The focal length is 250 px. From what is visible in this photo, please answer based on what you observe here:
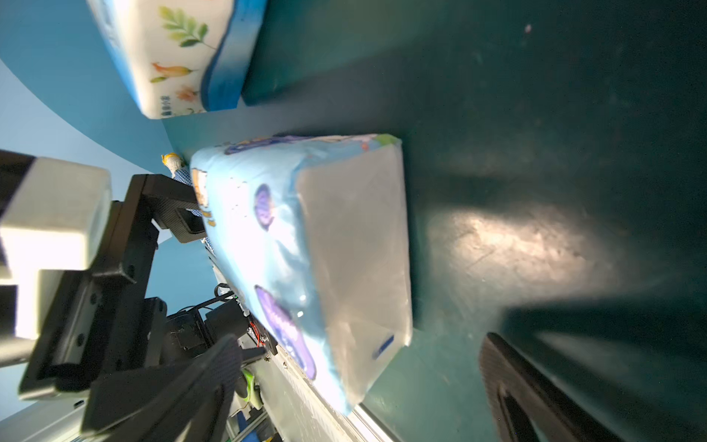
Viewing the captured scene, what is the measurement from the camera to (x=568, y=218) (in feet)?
0.238

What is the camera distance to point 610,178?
0.063 m

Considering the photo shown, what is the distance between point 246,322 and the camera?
0.486m

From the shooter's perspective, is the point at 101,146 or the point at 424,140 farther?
the point at 101,146

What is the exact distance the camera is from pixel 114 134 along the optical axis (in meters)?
0.538

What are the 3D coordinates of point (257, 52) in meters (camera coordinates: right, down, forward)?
(-0.064, -0.105, 0.163)

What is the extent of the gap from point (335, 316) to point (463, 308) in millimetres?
58

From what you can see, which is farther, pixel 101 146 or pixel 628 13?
pixel 101 146

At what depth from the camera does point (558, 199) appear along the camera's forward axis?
72mm

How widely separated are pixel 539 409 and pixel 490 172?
63 millimetres

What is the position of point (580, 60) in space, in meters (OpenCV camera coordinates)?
(0.056, -0.037, 0.059)

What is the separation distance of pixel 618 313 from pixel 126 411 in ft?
0.663

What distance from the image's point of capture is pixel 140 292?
169mm

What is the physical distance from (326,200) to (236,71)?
0.481 ft

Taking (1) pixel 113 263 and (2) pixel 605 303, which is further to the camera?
(1) pixel 113 263

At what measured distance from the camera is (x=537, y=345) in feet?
0.303

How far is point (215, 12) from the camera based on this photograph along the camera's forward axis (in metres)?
0.125

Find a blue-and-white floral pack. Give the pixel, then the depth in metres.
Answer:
[178,56], 0.136 metres
